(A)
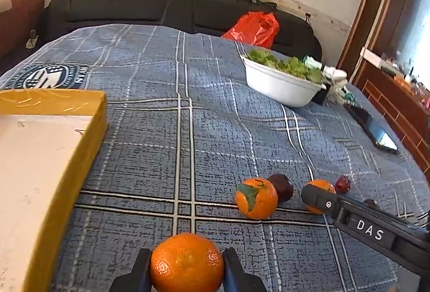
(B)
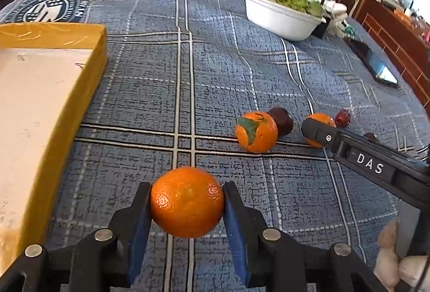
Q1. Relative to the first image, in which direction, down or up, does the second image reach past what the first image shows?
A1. down

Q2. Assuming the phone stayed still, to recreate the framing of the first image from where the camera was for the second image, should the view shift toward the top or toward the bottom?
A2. toward the top

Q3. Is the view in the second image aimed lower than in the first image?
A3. yes

